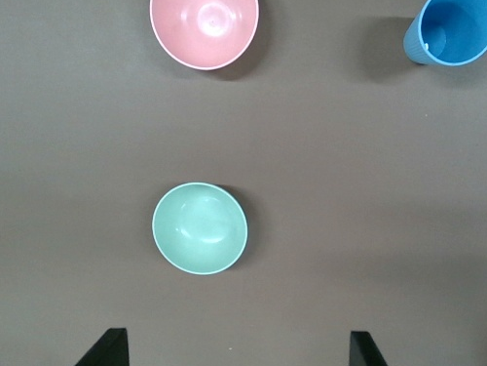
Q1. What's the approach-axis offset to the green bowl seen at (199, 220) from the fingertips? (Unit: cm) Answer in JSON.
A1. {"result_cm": 41.5}

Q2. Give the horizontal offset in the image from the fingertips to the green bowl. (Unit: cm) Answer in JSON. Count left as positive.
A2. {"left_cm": 8.9}

